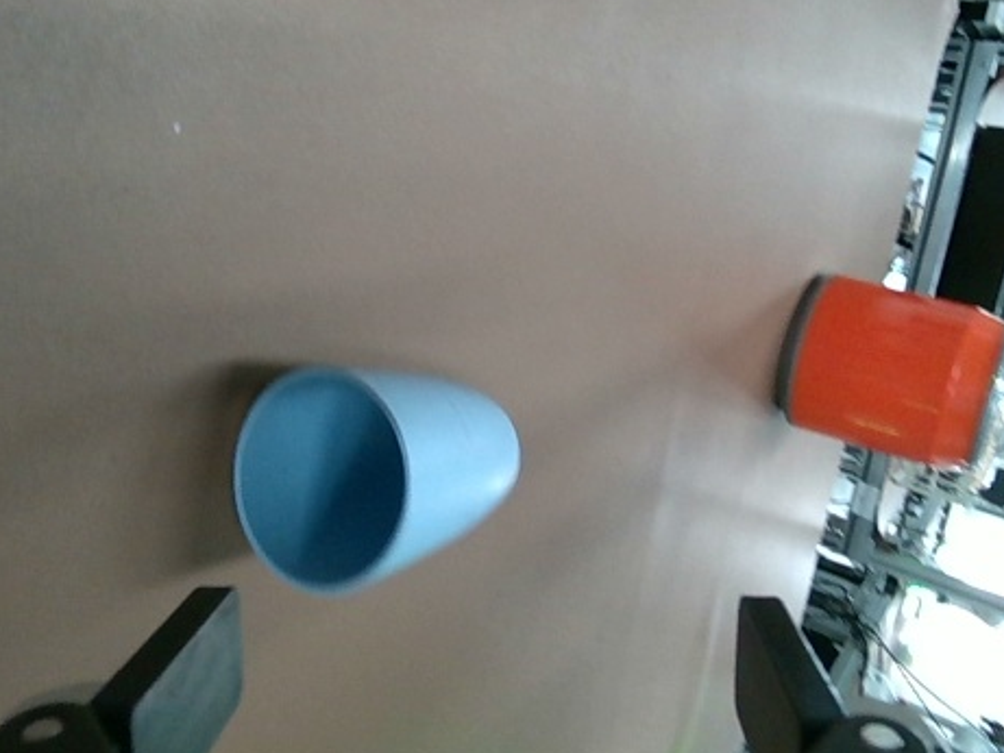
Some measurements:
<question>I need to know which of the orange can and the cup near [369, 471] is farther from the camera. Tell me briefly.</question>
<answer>It's the orange can.</answer>
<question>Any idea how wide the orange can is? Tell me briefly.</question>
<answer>About 8 inches across.</answer>
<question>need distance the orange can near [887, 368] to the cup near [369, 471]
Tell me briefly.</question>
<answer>Around 26 inches.</answer>
